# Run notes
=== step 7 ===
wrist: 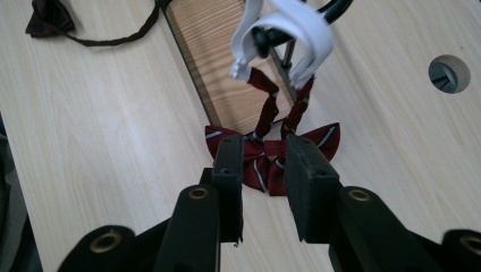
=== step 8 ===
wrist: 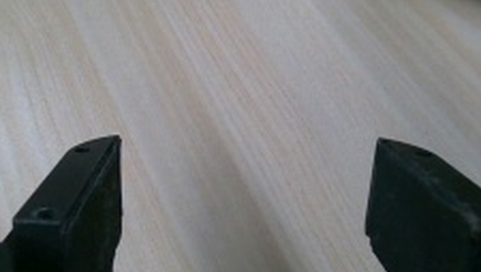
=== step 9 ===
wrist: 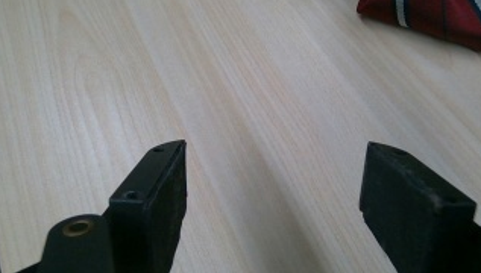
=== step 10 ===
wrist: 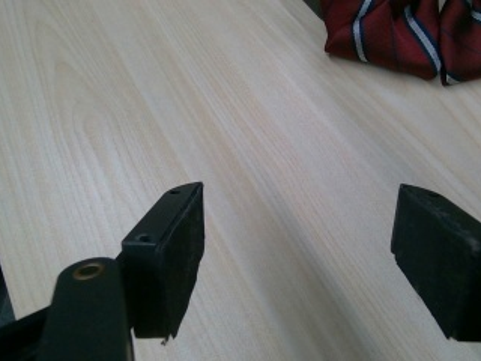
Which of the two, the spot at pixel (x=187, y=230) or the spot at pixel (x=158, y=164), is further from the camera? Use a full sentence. When the spot at pixel (x=187, y=230) and the spot at pixel (x=158, y=164) are compared by camera distance, the farther is the spot at pixel (x=158, y=164).
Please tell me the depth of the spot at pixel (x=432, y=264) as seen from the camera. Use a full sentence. The distance from the camera to the spot at pixel (x=432, y=264) is 76 millimeters.
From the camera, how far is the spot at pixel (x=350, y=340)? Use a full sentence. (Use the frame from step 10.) Looking through the camera, the spot at pixel (x=350, y=340) is about 144 millimeters away.
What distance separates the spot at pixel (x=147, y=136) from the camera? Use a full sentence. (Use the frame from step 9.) The distance between the lens and the spot at pixel (x=147, y=136) is 169 millimeters.
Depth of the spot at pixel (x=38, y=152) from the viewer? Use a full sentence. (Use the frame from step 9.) The camera is separated from the spot at pixel (x=38, y=152) by 174 millimeters.
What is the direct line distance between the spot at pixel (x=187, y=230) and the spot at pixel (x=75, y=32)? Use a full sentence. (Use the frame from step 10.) The spot at pixel (x=75, y=32) lies at a distance from the spot at pixel (x=187, y=230) of about 210 millimeters.
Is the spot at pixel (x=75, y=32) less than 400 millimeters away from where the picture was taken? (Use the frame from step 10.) Yep.
